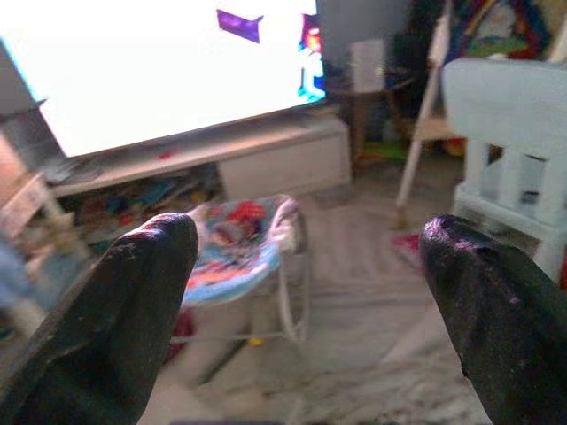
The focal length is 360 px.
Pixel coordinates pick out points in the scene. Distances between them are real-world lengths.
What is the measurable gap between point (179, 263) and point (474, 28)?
4.357 feet

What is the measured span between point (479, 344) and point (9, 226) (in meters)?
1.433

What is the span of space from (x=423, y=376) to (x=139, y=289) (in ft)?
3.210

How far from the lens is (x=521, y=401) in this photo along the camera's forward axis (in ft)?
0.207

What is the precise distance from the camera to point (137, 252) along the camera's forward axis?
7.3 cm

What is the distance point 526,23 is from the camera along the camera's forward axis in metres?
1.078

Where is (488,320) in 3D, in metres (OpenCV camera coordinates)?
(0.039, 0.021, 0.070)

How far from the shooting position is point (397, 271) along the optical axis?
1.140 metres

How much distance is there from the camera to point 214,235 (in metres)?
1.222

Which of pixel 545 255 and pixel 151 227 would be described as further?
pixel 545 255

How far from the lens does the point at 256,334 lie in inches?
41.25

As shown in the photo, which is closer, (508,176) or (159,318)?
(159,318)

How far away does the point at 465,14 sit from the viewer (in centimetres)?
112.4

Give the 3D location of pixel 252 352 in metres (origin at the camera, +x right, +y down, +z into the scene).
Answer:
(-0.097, 0.391, 1.004)

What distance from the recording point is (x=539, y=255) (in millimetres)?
871

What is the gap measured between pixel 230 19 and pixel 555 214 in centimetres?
123.4

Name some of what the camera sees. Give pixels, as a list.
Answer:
- bright TV screen (169, 72)
- low white cabinet (275, 163)

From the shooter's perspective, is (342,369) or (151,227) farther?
(342,369)
